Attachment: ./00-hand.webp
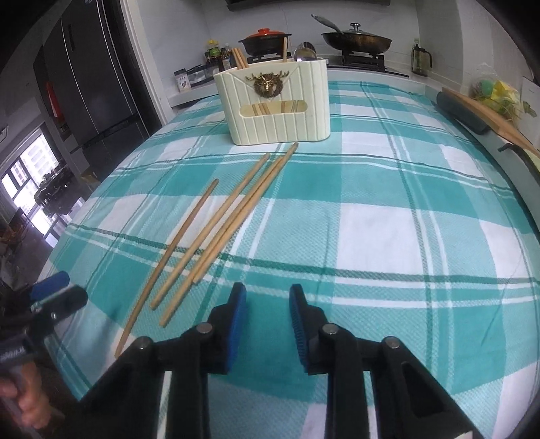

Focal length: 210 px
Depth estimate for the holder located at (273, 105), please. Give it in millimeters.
about 247 mm
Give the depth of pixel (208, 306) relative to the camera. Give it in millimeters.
about 148 mm
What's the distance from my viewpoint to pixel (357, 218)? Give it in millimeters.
about 178 mm
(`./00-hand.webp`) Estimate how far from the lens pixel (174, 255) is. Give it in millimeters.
about 188 mm
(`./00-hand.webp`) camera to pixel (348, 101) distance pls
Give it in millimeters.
about 401 mm
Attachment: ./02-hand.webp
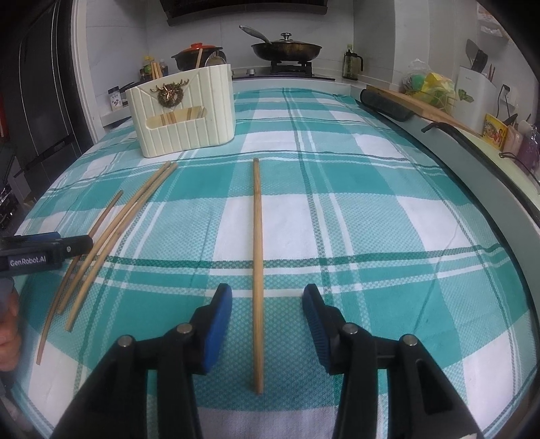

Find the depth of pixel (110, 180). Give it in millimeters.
about 247 mm
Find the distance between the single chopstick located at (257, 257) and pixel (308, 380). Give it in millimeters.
about 88 mm
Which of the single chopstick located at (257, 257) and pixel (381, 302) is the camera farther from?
the single chopstick located at (257, 257)
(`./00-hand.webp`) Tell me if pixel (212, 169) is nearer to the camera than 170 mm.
no
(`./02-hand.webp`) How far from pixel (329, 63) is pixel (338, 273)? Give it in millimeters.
about 1323 mm
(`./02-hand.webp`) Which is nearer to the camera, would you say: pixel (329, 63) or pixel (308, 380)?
pixel (308, 380)
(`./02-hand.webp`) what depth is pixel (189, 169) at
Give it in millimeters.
about 241 mm
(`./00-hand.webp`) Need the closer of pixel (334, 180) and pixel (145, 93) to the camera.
pixel (334, 180)
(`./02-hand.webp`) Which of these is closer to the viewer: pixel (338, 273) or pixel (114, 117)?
pixel (338, 273)
